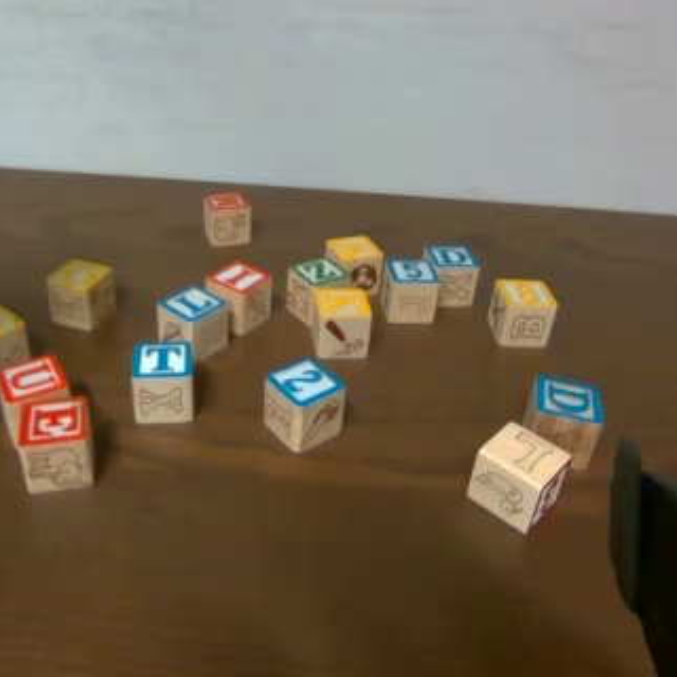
Shifting my gaze from the cube seen at [163, 360] to the pale block seen at [525, 305] in this shot, do my eyes move right or left?
Right.

Suppose the cube seen at [163, 360] gets carried past the pale block seen at [525, 305] to its far side. Would it go left or right across the image?
Right.

